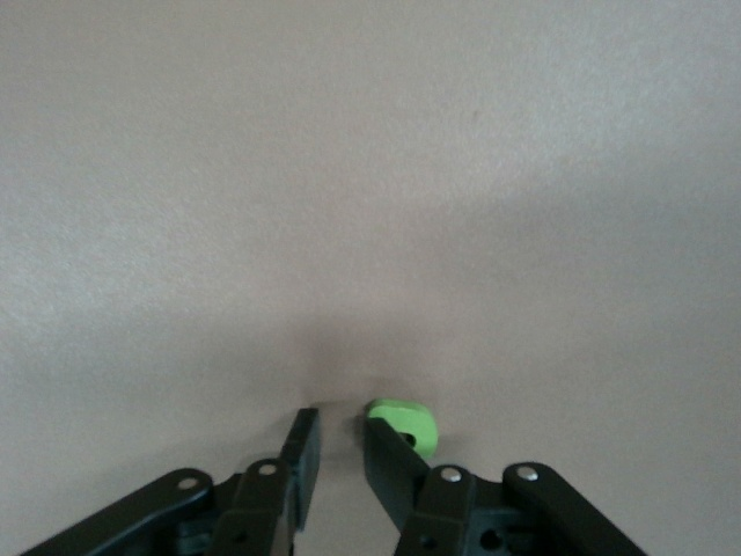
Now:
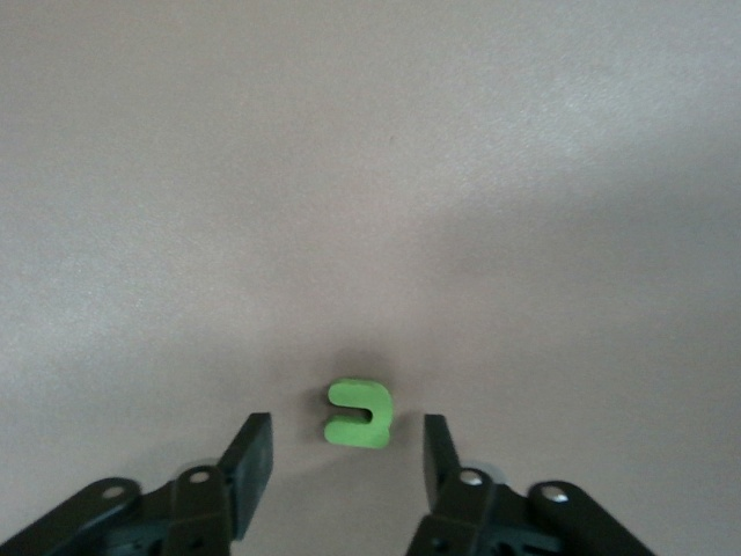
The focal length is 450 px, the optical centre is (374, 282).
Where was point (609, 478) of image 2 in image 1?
[680, 500]
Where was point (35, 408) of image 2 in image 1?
[68, 383]
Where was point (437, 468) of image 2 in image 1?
on the gripper
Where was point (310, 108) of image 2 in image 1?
[390, 75]
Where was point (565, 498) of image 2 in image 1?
on the gripper
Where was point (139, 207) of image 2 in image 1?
[193, 173]
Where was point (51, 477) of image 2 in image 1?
[83, 458]
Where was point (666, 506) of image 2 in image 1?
[740, 535]
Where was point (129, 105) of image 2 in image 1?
[188, 58]
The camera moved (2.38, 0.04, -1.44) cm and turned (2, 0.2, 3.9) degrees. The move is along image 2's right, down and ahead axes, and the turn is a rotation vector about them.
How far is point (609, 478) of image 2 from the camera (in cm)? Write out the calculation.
Match in image 1: (680, 500)
Lens distortion: small
Corrected for the turn = (680, 500) rotated by (-2, -0.2, -3.9) degrees = (698, 497)
Disparity in x = 698 - 609 = 89 px
Pixels from centre = 698 - 374 = 324 px
Depth = (focal length * move right - pixels from centre * move ahead) / disparity = (450 * 2.38 - 324 * (-1.44)) / 89 = (1071 - (-466.56)) / 89 = 1537.56 / 89 = 17.3 cm
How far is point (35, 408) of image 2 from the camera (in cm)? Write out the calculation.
Match in image 1: (68, 383)
Lens distortion: small
Corrected for the turn = (68, 383) rotated by (-2, -0.2, -3.9) degrees = (71, 421)
Disparity in x = 71 - 35 = 36 px
Pixels from centre = 71 - 374 = -303 px
Depth = (focal length * move right - pixels from centre * move ahead) / disparity = (450 * 2.38 - (-303) * (-1.44)) / 36 = (1071 - 436.32) / 36 = 634.68 / 36 = 17.6 cm
